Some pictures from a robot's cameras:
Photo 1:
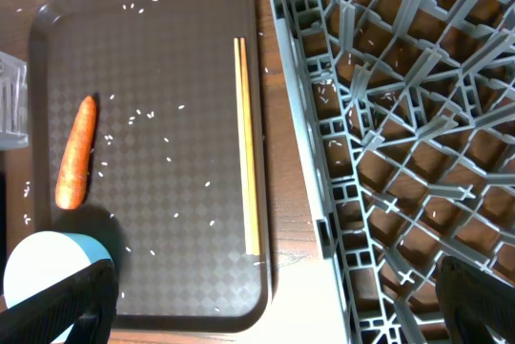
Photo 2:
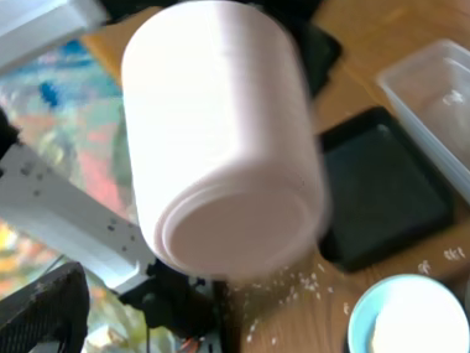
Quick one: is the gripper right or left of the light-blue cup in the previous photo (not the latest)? Right.
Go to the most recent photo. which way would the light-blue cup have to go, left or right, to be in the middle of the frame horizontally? Left.
